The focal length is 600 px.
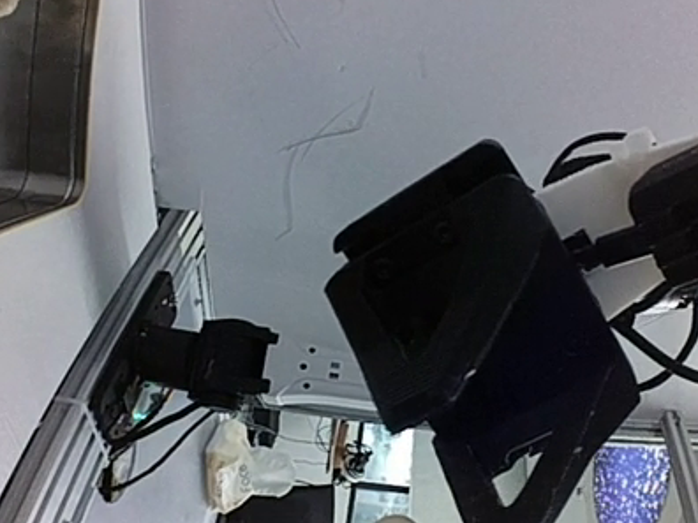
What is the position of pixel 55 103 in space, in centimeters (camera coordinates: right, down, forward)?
(-20.0, -10.6, 36.7)

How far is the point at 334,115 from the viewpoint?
2.009 ft

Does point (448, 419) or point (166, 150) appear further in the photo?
point (166, 150)

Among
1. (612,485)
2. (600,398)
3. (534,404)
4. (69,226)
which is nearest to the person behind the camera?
(600,398)

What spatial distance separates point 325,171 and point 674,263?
0.522 metres

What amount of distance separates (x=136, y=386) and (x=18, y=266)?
0.229 metres

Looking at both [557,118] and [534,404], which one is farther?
[557,118]

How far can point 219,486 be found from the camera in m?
0.899

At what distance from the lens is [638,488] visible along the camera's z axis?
2.904 metres

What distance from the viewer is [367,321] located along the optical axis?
0.152 metres

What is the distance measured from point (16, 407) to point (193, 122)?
358 mm

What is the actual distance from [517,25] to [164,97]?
0.373 meters

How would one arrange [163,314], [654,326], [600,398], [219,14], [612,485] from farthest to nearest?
1. [612,485]
2. [654,326]
3. [163,314]
4. [219,14]
5. [600,398]

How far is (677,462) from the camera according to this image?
77.0 cm

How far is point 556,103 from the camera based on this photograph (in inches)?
22.38

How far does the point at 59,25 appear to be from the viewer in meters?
0.353

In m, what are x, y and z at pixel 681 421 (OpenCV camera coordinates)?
(0.523, 0.257, 0.828)

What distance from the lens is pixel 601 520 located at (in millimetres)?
3141

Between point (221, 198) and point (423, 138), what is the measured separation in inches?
9.69

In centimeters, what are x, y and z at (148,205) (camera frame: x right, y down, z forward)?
(-21.6, -6.0, 62.4)

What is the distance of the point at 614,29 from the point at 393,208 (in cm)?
45.1

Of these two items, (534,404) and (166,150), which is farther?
(166,150)

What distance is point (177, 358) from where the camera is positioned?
22.71 inches
